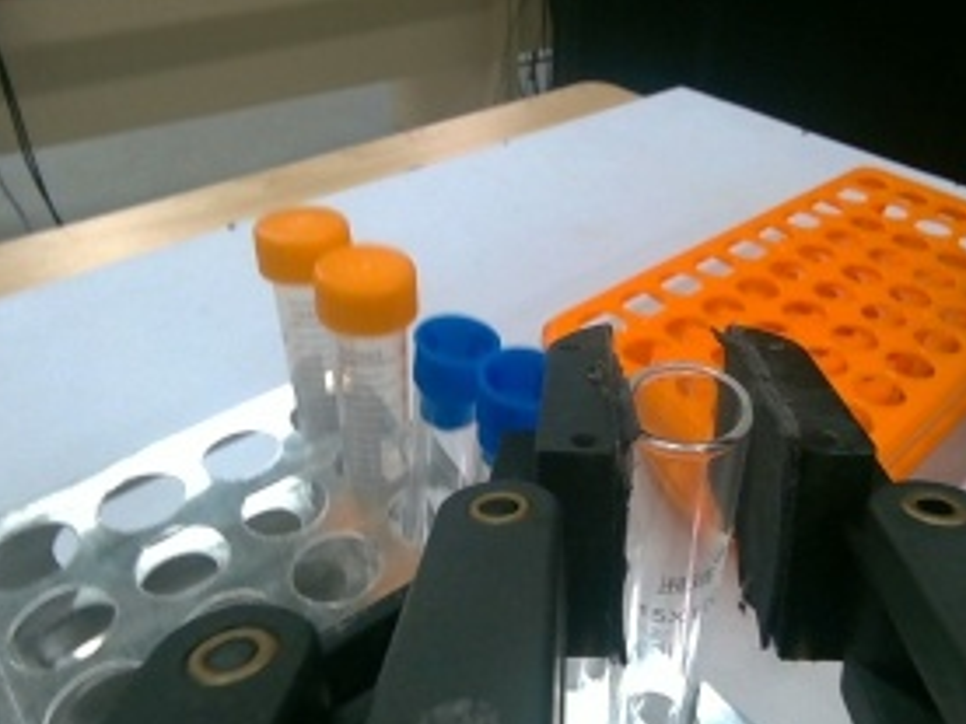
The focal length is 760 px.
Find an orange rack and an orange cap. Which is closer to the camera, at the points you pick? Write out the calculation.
Orange rack: pixel (915, 285), depth ~ 31.8 cm
Orange cap: pixel (365, 271), depth ~ 15.4 cm
Comparison: 15.4 < 31.8
Closer: orange cap
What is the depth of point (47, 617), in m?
0.149
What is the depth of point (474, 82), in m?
1.863
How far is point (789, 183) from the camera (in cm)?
50.5
